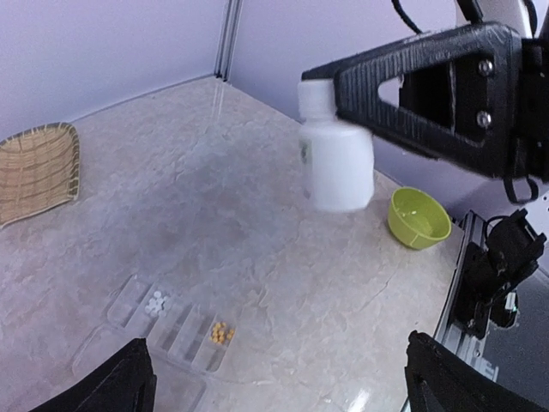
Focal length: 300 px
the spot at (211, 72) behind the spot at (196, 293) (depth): 44.9 cm
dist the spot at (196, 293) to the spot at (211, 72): 65.6 cm
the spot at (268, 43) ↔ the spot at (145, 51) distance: 30.4 cm
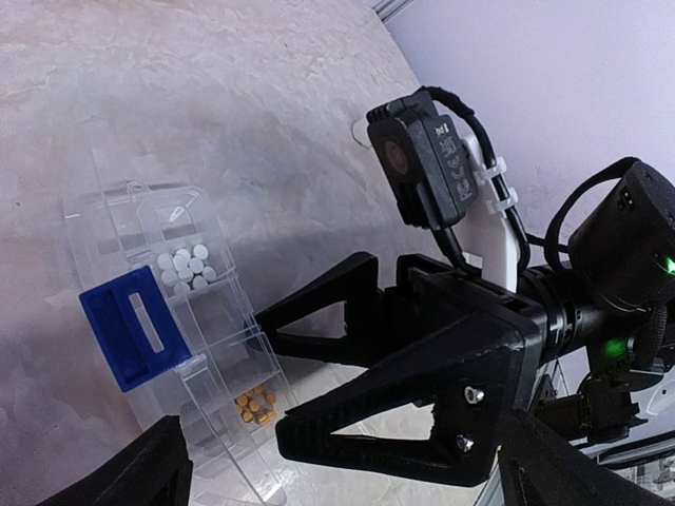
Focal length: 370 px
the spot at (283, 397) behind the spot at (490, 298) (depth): 5.9 cm
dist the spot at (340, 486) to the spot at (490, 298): 14.4 cm
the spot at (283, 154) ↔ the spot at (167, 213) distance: 10.9 cm
